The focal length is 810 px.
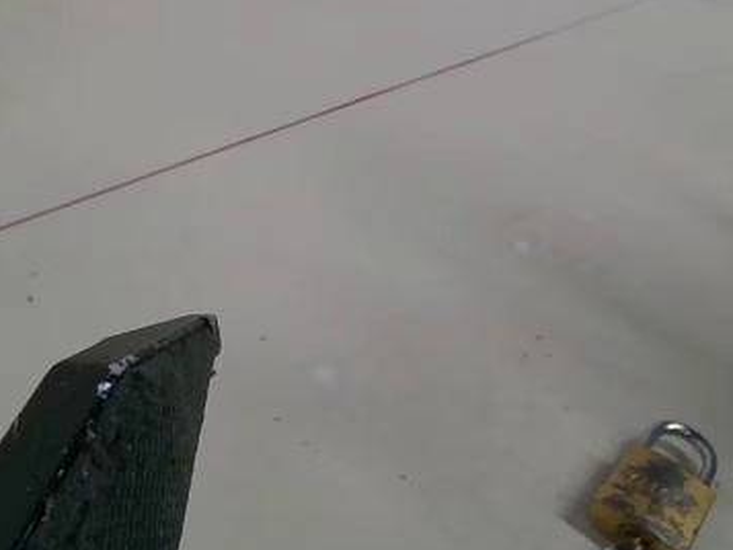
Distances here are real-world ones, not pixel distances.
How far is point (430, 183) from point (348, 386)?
0.336 feet

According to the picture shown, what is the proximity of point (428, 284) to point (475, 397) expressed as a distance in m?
0.04

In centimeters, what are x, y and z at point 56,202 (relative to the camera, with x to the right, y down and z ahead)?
(-9.2, -2.2, 24.6)

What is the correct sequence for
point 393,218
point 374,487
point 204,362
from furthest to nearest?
1. point 393,218
2. point 374,487
3. point 204,362

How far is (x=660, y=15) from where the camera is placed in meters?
0.47

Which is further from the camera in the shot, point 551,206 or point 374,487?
point 551,206

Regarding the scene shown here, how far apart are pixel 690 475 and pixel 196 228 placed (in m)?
0.15

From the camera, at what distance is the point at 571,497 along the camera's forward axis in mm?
185

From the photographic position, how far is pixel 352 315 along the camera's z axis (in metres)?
0.22

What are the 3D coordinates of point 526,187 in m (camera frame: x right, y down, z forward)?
(0.058, -0.031, 0.289)

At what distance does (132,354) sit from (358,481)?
0.11 m

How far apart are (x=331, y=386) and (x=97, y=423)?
13.3cm

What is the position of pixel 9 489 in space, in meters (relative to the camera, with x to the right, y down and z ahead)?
(-0.027, 0.017, 0.064)

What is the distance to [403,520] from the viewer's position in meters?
0.17

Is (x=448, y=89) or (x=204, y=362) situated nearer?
(x=204, y=362)

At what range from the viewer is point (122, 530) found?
0.241 feet

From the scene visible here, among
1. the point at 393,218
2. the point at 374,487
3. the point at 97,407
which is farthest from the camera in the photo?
the point at 393,218

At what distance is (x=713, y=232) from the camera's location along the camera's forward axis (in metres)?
0.28

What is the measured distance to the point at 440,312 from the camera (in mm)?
230

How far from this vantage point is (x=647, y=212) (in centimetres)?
28.7

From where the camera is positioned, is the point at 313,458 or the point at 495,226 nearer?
the point at 313,458

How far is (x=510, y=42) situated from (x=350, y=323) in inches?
9.11

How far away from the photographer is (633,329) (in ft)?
0.77
